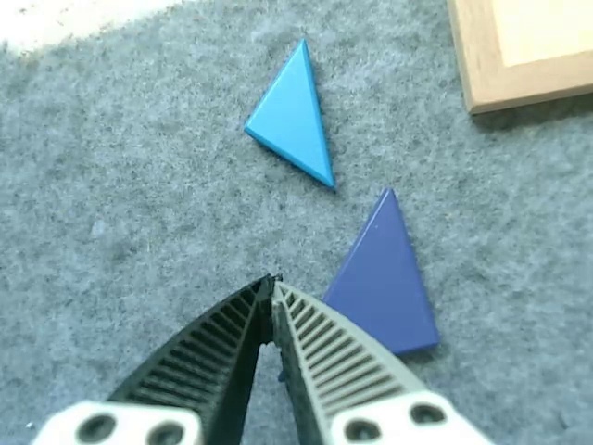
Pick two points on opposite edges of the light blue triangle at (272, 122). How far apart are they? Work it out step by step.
Real size ≈ 2.4 cm
Endpoints: (245, 128), (320, 113)
Apparent size = √((320 − 245)² + (128 − 113)²) = 76 px
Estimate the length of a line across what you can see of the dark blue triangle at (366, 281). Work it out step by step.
Real size ≈ 2.7 cm
Endpoints: (325, 294), (417, 265)
Apparent size = √((417 − 325)² + (294 − 265)²) = 96 px
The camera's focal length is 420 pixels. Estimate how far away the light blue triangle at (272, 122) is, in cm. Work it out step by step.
Distance = focal length × real size / apparent size = 420 × 2.4 / 76 = 13.3 cm
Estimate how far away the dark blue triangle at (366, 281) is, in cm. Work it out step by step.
Distance = focal length × real size / apparent size = 420 × 2.7 / 96 = 11.8 cm
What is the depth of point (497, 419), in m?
0.120
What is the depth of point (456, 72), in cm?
12.9
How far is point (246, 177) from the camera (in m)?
0.139
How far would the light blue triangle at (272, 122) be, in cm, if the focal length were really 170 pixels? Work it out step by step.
Distance = focal length × real size / apparent size = 170 × 2.4 / 76 = 5.4 cm
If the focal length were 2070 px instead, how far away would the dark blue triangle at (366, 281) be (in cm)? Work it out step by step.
Distance = focal length × real size / apparent size = 2070 × 2.7 / 96 = 58.2 cm
